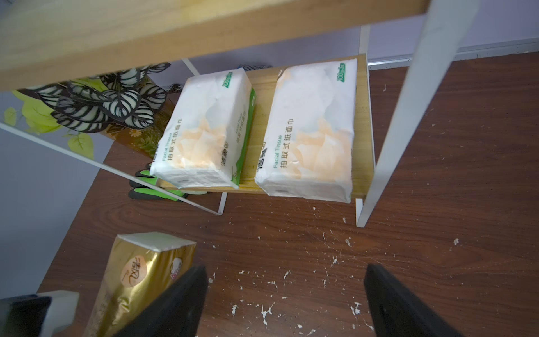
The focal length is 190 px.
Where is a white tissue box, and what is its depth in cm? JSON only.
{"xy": [306, 156], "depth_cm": 17.2}
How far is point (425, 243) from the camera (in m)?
0.30
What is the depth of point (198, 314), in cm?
8.8
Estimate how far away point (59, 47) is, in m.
0.09
